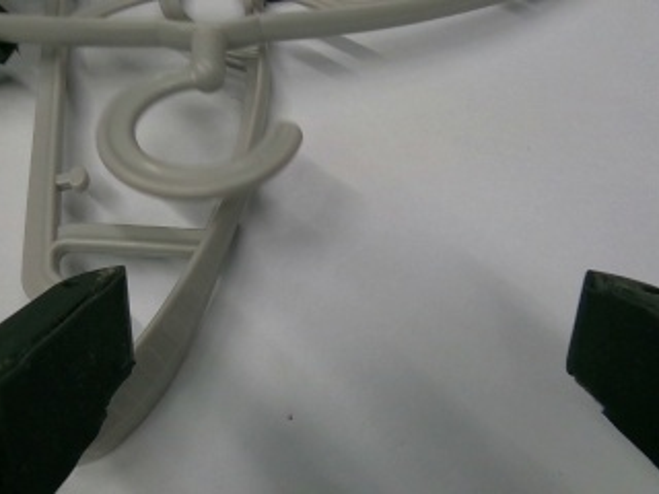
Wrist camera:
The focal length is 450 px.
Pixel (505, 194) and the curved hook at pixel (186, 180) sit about 11.4 centimetres from each other.
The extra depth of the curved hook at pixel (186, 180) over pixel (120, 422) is 3.5 centimetres.
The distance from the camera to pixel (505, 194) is 16.6 centimetres.
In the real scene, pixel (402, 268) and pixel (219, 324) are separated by 6.2 centimetres, point to point.
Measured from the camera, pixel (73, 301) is 6.5 centimetres away.
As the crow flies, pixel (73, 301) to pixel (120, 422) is 6.5 centimetres.
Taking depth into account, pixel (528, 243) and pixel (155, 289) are 12.5 centimetres apart.
